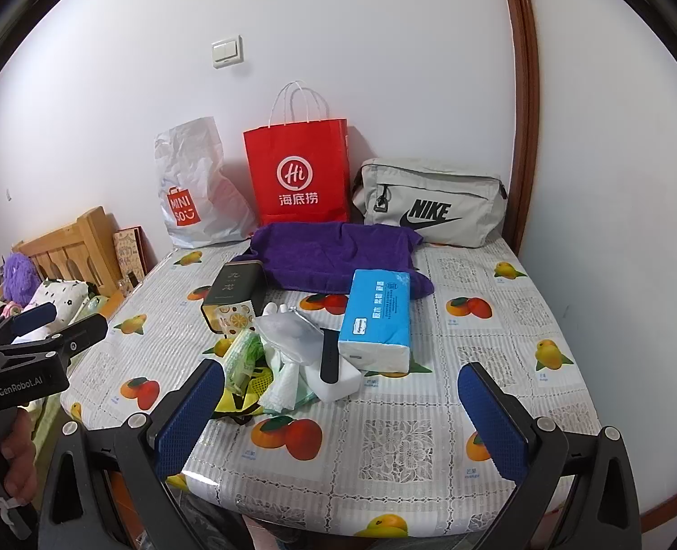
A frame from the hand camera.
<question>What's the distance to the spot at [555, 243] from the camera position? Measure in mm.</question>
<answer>542</answer>
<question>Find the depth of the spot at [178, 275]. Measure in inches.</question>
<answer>22.8</answer>
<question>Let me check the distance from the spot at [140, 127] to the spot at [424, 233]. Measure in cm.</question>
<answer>93.7</answer>
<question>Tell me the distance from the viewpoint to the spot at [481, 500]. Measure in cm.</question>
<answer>18.5</answer>
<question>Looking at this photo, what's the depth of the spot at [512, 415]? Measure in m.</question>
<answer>0.067</answer>
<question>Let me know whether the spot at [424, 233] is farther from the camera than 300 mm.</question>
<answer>yes</answer>
